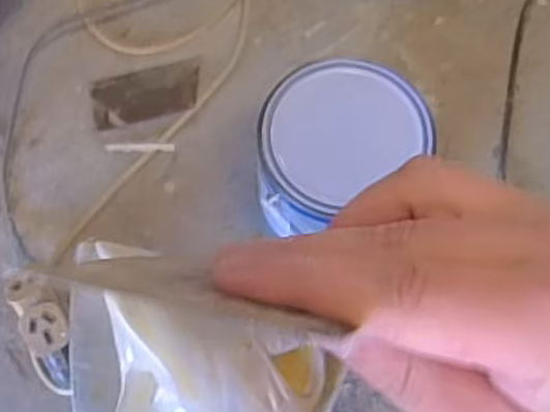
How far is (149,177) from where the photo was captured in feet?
2.749

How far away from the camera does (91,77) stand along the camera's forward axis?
0.884 meters

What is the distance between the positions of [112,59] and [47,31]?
8.8cm

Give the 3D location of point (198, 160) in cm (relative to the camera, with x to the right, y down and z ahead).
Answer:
(-8.5, -5.0, 84.0)

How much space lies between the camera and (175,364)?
23.5cm

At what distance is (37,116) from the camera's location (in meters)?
0.866

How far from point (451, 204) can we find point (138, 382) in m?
0.112

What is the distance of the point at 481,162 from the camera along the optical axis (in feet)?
2.787

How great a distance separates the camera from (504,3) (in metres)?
0.919

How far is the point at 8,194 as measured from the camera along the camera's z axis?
833 mm

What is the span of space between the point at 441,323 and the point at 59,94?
29.73 inches

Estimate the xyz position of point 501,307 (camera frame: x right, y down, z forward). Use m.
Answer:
(0.053, 0.024, 0.190)

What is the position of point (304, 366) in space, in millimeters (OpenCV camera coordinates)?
(9, 51, 257)

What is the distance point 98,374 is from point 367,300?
10.1cm

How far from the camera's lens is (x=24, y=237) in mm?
812

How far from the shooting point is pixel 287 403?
251mm

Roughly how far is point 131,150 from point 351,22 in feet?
0.985

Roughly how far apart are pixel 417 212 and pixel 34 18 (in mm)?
781
